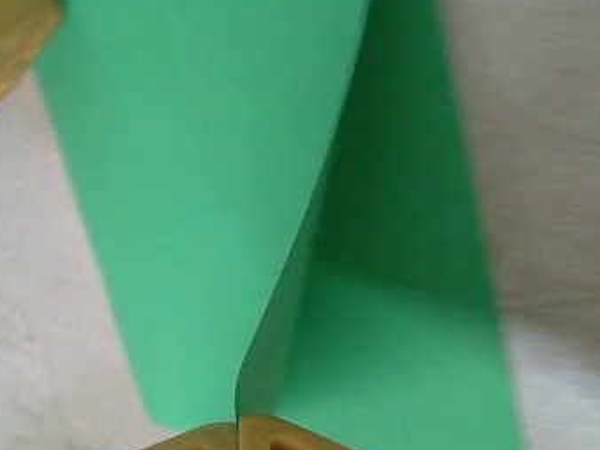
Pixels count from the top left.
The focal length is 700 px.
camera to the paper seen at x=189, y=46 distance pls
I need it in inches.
The paper seen at x=189, y=46 appears at a camera distance of 5 in.

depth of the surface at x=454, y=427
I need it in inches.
The estimated depth of the surface at x=454, y=427 from the camera is 5 in.

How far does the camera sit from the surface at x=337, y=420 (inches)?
The picture puts the surface at x=337, y=420 at a depth of 5 in.

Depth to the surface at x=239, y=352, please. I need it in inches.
The distance between the camera and the surface at x=239, y=352 comes out to 6 in.

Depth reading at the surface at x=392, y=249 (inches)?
The distance between the lens and the surface at x=392, y=249 is 4 in.

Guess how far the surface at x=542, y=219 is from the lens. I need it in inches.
Looking through the camera, the surface at x=542, y=219 is about 4 in away.

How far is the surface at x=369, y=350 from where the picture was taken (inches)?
Seen from the camera, the surface at x=369, y=350 lies at a depth of 5 in.

